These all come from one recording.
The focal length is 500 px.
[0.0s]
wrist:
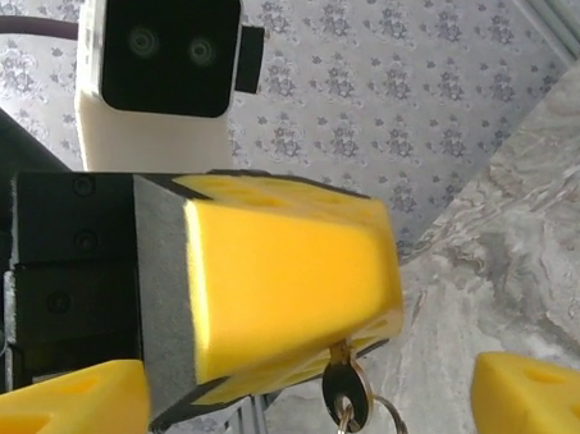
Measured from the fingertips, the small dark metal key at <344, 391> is 0.3 inches away.
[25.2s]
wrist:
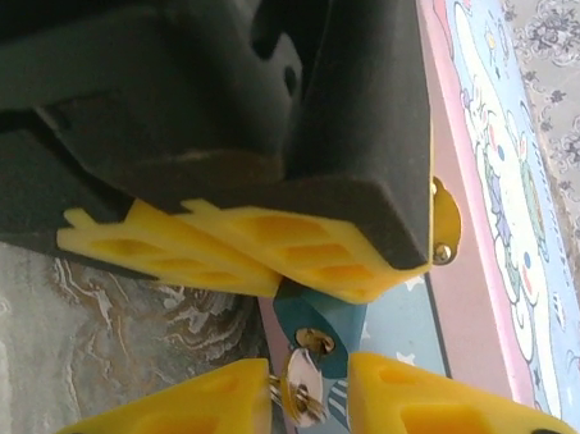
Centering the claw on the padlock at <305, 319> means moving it 0.0 inches to the left and 0.3 inches up.
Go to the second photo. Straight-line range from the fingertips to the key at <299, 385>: 0.1 inches.
